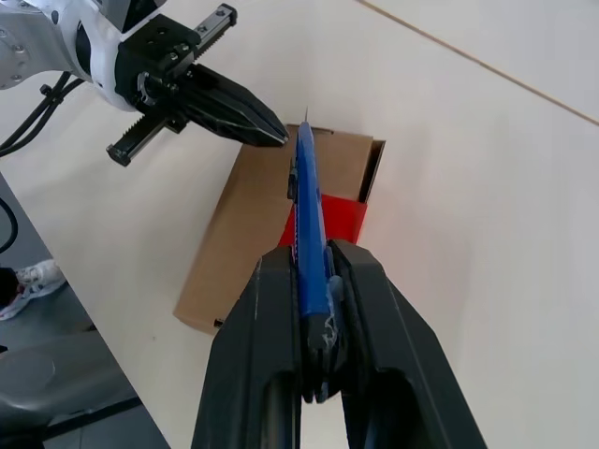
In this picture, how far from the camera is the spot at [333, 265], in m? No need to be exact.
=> Maybe 0.08 m.
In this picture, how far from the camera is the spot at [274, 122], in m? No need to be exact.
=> Maybe 0.22 m.
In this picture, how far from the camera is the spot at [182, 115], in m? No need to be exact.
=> Maybe 0.23 m.
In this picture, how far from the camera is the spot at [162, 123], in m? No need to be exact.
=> Maybe 0.23 m.
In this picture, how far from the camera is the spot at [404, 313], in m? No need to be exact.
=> Maybe 0.07 m.
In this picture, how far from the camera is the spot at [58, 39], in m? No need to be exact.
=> Maybe 0.22 m.
